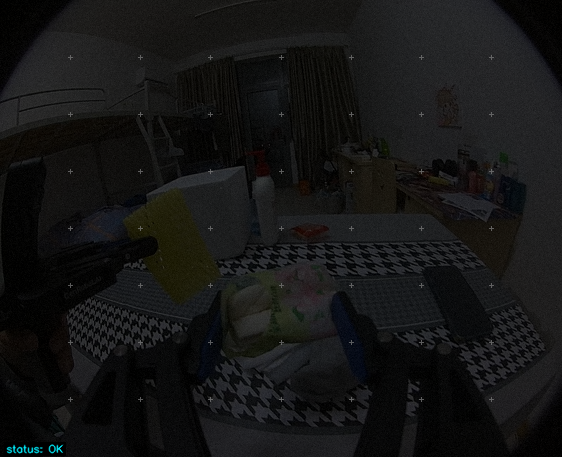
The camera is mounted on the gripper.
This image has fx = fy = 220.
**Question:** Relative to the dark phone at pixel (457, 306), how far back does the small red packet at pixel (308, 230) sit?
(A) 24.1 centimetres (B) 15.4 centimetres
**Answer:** (A) 24.1 centimetres

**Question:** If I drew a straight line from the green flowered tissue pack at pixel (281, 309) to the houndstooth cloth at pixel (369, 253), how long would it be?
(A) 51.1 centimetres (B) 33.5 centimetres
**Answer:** (B) 33.5 centimetres

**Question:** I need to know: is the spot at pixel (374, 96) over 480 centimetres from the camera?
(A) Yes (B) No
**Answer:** (B) No

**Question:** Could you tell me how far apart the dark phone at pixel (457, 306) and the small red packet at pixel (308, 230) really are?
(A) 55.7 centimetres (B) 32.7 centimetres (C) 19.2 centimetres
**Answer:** (B) 32.7 centimetres

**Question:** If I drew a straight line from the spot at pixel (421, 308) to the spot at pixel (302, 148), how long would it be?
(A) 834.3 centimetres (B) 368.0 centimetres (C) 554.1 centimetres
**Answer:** (B) 368.0 centimetres

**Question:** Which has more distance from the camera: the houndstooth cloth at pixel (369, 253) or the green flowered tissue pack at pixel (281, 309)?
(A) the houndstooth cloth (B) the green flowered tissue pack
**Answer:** (A) the houndstooth cloth

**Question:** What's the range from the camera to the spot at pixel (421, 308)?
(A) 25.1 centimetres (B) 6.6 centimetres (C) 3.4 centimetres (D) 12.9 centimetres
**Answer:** (A) 25.1 centimetres

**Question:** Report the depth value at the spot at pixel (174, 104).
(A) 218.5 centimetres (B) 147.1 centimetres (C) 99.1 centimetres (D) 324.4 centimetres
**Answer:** (D) 324.4 centimetres

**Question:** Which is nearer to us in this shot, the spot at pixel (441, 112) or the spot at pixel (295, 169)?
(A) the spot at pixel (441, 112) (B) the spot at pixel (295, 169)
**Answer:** (A) the spot at pixel (441, 112)

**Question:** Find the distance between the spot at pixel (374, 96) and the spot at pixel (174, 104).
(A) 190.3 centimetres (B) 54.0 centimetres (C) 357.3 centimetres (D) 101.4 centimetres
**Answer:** (C) 357.3 centimetres

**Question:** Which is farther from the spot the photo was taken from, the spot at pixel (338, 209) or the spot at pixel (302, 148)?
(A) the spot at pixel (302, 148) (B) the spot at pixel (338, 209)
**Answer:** (A) the spot at pixel (302, 148)

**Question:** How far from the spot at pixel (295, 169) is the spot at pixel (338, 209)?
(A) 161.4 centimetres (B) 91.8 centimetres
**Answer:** (A) 161.4 centimetres

